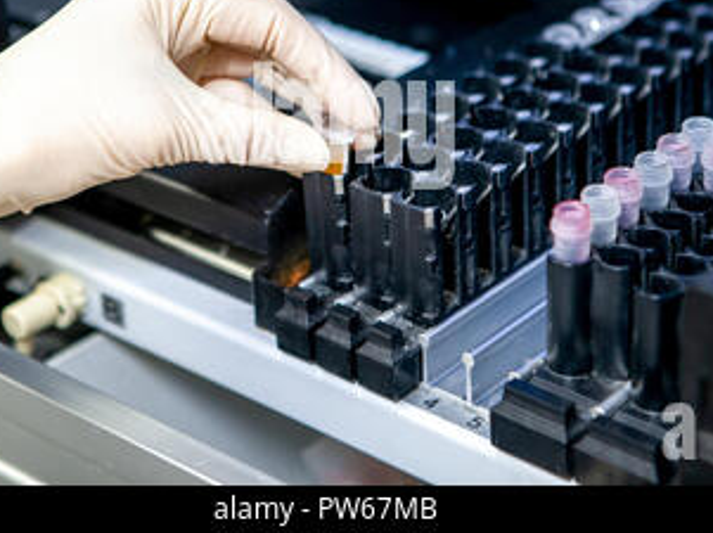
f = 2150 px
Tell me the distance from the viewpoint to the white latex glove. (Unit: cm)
It's 75.3 cm away.
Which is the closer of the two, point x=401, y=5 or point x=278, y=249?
It's point x=278, y=249.
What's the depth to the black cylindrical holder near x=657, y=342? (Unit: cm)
It's 69.3 cm away.
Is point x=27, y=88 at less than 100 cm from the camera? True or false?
True
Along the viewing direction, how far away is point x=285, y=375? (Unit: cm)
That's 77.5 cm.
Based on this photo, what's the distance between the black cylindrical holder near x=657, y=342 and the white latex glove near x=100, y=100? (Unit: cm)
I get 21.0 cm.
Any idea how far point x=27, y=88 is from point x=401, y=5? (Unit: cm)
Close to 30.3 cm.
